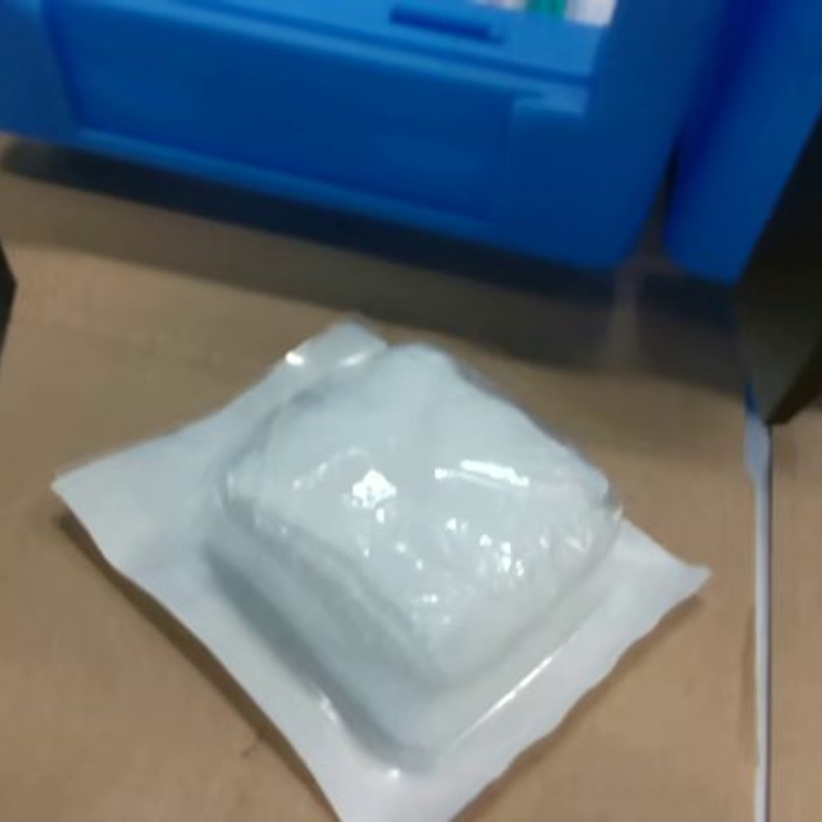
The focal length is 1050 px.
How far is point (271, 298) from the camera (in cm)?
22.7
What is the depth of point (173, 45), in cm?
20.3
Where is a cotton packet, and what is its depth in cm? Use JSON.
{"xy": [413, 574], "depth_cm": 15.0}
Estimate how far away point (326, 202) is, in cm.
22.6
